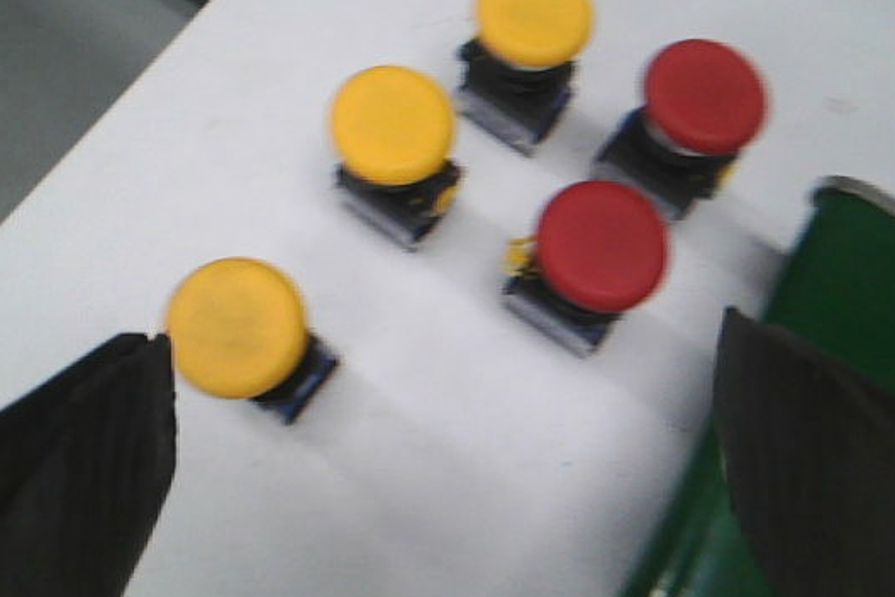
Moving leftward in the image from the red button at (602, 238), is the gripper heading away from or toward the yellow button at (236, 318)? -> toward
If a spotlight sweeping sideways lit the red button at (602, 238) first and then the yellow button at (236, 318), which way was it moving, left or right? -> left
